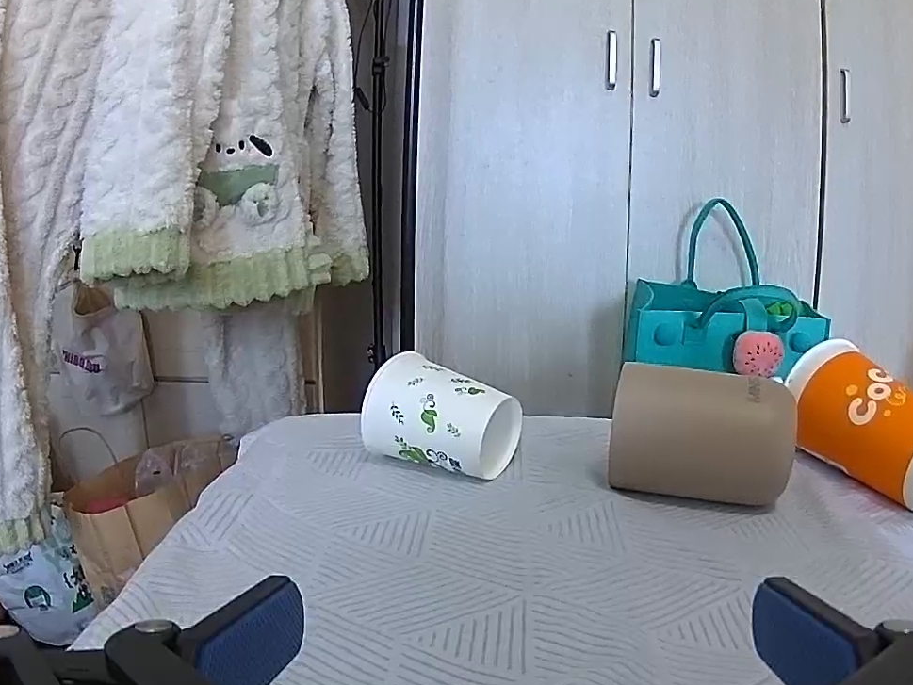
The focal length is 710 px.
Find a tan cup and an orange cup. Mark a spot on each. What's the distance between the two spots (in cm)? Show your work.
Tan cup: at (697, 434), depth: about 37.8 cm
Orange cup: at (865, 421), depth: about 41.3 cm
Gap in the image plane: about 12.4 cm
Depth gap = 41.3 - 37.8 = 3.5 cm
Straight-line distance = sqrt(gap in the image plane^2 + depth gap^2) = sqrt(12.4^2 + 3.5^2) = 12.9 cm
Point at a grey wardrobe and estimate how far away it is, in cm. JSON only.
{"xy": [650, 30], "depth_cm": 100.7}
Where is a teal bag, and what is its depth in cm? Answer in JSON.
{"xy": [676, 323], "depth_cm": 94.2}
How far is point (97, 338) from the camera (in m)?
1.10
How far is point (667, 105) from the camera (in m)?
1.04
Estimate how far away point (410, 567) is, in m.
0.32
